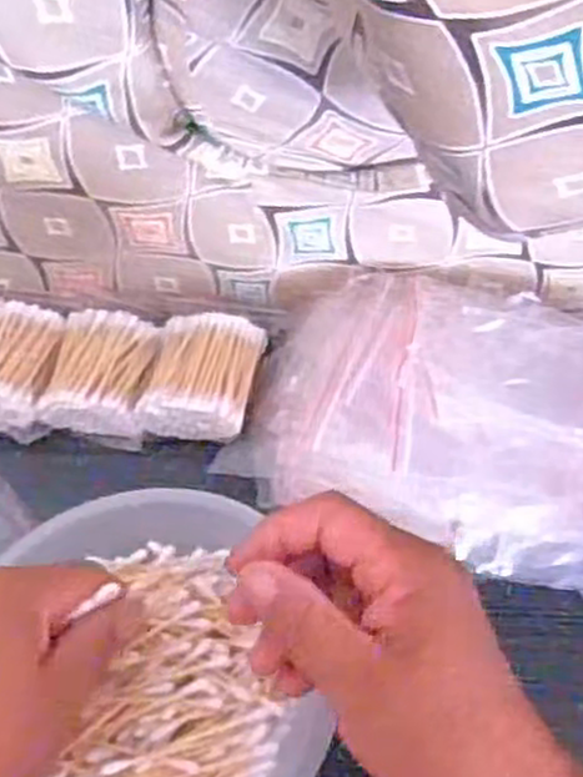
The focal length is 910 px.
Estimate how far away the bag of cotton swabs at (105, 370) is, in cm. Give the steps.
Endpoints: (123, 311), (86, 437)
True span ≈ 7.7 cm
Span in pixels = √((123 - 86)² + (437 - 311)²) = 131 px
Depth = focal length · true span / span in pixels = 910 · 7.7 / 131 = 53.5 cm
